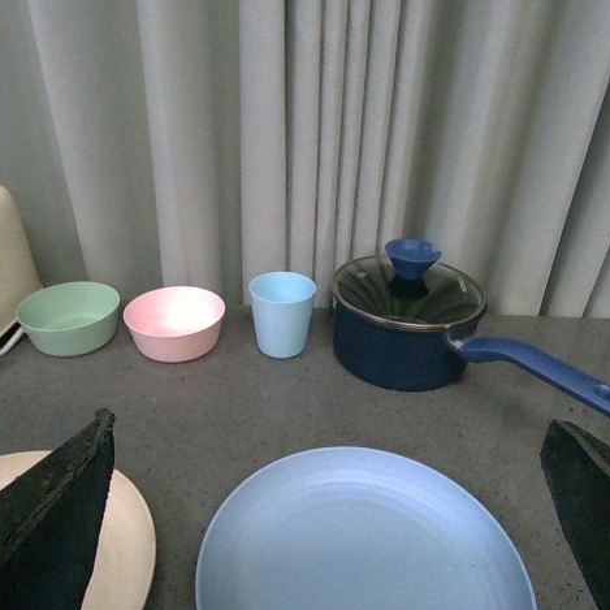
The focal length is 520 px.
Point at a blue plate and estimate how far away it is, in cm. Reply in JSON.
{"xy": [366, 548], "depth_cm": 38.4}
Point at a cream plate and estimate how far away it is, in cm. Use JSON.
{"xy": [126, 548], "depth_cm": 35.9}
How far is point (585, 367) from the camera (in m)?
0.60
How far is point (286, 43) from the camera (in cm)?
54.4
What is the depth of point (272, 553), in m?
0.38
